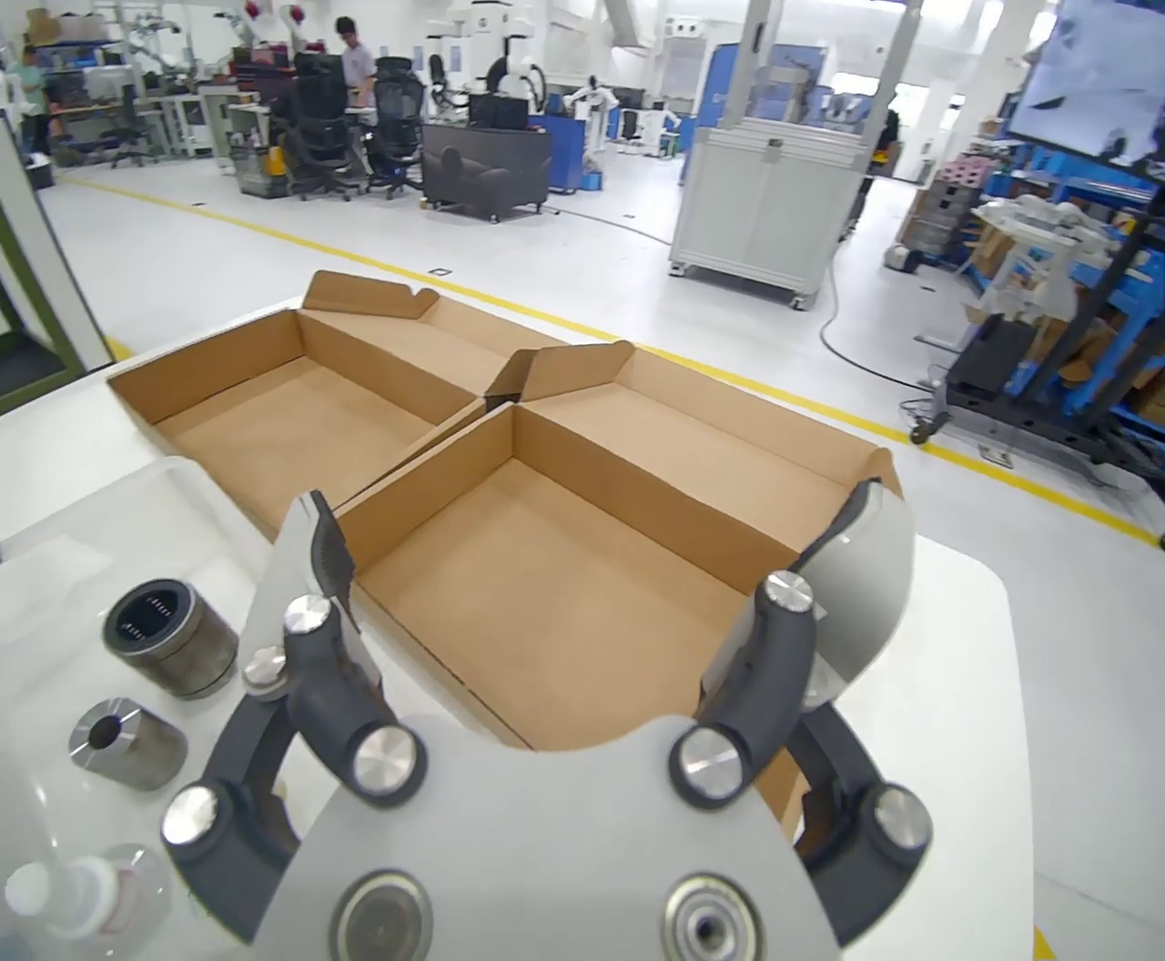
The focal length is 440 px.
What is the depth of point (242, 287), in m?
2.111
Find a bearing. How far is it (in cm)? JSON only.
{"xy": [167, 638], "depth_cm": 23.4}
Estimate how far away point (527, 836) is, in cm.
5.1
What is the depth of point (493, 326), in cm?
66.4
